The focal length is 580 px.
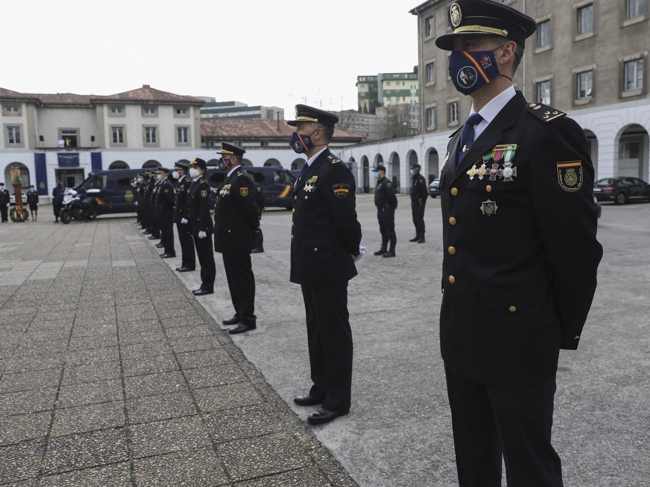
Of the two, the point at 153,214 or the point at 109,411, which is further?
the point at 153,214

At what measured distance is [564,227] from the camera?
6.21 ft

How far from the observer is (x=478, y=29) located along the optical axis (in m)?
2.11

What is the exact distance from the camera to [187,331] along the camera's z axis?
612cm

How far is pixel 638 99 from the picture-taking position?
93.8ft

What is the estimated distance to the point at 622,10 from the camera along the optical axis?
28776mm

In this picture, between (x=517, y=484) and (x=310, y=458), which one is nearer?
(x=517, y=484)

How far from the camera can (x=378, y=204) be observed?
1259 cm

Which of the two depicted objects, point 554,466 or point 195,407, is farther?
point 195,407

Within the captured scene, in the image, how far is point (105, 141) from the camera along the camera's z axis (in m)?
55.0

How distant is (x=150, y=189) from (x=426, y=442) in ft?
49.9

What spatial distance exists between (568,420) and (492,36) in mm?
2586

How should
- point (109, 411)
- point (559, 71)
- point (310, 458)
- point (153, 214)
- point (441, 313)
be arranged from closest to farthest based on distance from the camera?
1. point (441, 313)
2. point (310, 458)
3. point (109, 411)
4. point (153, 214)
5. point (559, 71)

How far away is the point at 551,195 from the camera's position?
1881 millimetres

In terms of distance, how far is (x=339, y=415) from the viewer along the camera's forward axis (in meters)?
3.83

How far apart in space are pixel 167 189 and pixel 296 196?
334 inches

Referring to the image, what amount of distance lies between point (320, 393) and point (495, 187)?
2506 mm

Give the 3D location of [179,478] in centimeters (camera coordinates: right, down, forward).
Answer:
(-77, 125, 307)

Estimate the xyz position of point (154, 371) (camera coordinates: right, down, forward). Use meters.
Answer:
(-1.42, 1.07, 4.83)

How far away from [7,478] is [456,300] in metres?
2.62

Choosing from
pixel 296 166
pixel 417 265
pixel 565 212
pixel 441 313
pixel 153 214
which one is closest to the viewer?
pixel 565 212

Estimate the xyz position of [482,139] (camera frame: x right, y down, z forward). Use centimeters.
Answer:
(57, -38, 210)

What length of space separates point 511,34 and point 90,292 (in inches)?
303
